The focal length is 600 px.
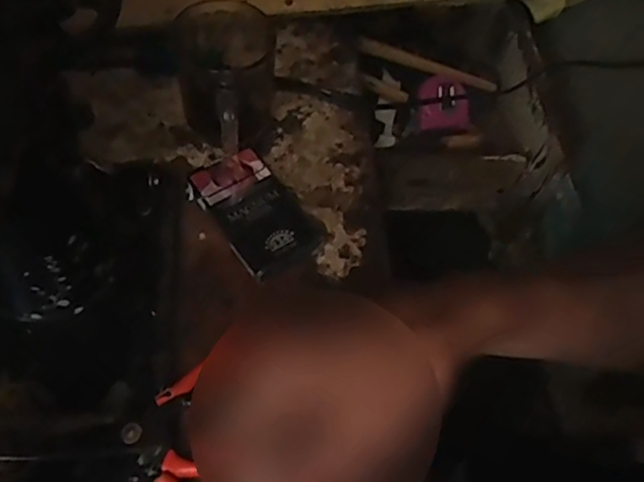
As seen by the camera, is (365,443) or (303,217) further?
(303,217)

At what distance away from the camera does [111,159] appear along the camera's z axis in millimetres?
456

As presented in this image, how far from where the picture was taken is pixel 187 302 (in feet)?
1.330

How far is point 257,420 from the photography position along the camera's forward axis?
0.873 feet

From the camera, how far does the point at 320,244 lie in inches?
16.91

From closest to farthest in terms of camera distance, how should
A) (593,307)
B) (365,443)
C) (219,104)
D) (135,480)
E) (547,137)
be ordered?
(365,443) < (593,307) < (135,480) < (219,104) < (547,137)

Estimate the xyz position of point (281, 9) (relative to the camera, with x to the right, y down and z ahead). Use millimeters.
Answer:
(-34, -194, 507)

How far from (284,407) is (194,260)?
0.181 m

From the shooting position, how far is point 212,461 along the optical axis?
10.47 inches

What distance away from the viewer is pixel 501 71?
65.2cm

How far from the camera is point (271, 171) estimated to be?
0.459m

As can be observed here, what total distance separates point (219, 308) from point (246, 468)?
15.3 cm

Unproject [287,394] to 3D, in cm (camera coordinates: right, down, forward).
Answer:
(-1.5, 6.8, 26.6)

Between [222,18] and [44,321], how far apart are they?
0.239 metres

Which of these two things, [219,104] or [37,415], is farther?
[219,104]

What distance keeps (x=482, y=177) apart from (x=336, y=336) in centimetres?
36.6

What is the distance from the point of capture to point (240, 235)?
16.31 inches

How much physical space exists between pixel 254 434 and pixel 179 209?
0.709 feet

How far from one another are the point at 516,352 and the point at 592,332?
40 millimetres

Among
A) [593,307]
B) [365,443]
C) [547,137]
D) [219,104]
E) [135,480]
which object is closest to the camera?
[365,443]

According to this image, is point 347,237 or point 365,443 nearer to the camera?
point 365,443

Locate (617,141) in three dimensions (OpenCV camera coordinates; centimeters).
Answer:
(31.3, -10.6, 63.9)

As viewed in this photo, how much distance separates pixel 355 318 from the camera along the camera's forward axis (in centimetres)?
26.5
